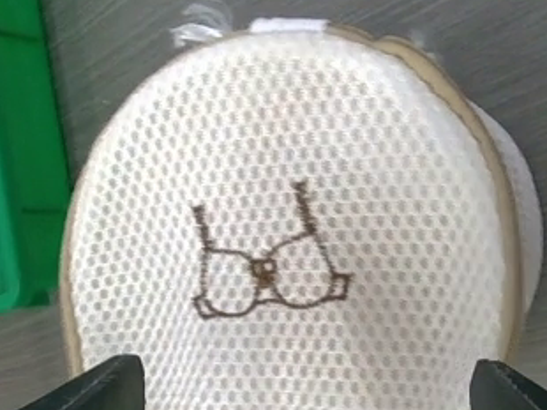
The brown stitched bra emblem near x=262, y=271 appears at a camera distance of 0.219 metres.
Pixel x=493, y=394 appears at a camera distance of 0.127 metres.
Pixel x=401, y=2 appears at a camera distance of 0.339 metres.
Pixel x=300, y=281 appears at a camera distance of 0.212 metres.
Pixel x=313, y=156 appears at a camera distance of 0.210 metres.
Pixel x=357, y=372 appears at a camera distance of 0.202 metres.
